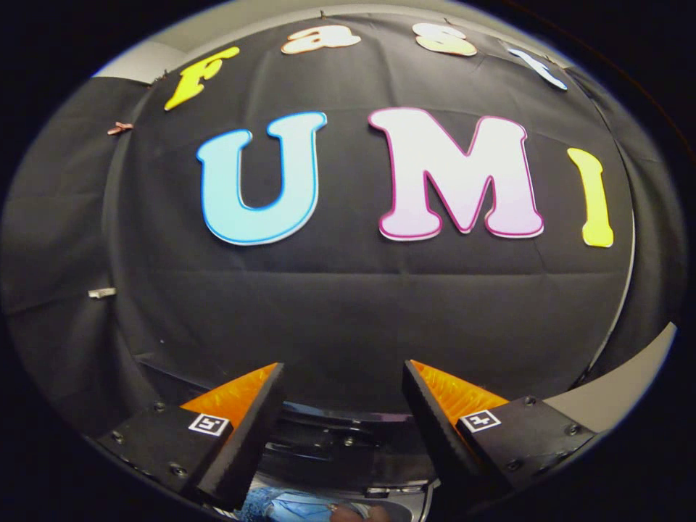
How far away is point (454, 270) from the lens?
405 millimetres

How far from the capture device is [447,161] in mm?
377

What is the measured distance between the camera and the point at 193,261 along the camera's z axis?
0.488 meters

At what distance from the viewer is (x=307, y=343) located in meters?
0.471

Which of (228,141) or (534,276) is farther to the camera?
(228,141)

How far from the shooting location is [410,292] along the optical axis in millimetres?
423

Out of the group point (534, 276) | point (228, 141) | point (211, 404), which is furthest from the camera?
point (228, 141)

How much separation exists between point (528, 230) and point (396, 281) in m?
0.298

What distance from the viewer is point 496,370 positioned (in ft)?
1.350

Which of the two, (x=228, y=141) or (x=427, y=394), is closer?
(x=427, y=394)

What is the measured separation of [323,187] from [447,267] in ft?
0.928

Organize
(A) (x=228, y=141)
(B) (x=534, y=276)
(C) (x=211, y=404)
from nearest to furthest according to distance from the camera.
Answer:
(C) (x=211, y=404), (B) (x=534, y=276), (A) (x=228, y=141)

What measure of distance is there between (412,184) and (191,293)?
58.0 cm

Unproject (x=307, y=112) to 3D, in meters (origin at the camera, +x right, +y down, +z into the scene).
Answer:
(-0.084, -0.360, 0.398)

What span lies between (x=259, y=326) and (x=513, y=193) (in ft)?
2.050

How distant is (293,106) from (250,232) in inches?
13.15

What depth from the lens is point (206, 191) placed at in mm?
455

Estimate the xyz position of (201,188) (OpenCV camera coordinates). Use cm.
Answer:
(-34.0, -19.8, 45.7)

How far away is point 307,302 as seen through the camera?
1.498 feet

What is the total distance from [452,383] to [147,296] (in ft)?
2.693

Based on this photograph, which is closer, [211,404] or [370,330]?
[211,404]

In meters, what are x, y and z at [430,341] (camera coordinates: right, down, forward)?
(0.165, 0.184, 0.429)

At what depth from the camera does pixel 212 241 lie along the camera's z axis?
47.1cm
